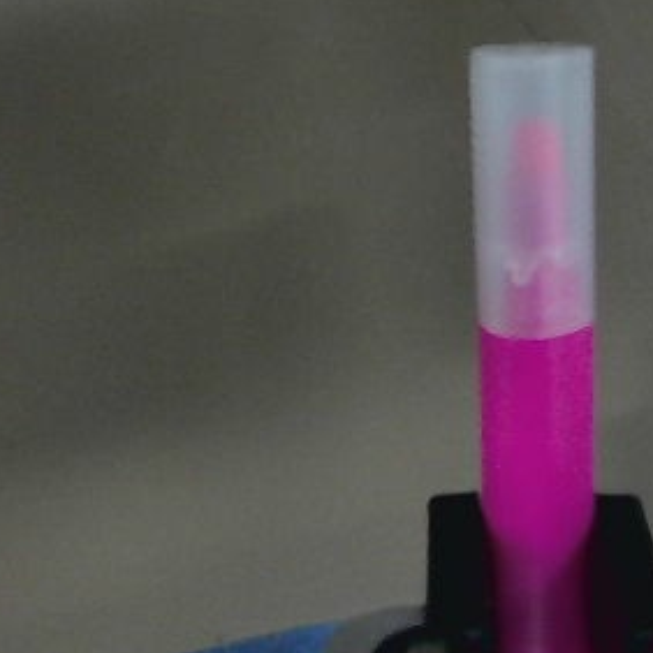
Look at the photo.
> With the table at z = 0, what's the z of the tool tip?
5.3 centimeters.
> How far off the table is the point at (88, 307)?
0.0 centimeters.
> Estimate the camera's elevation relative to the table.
20.0 centimeters.
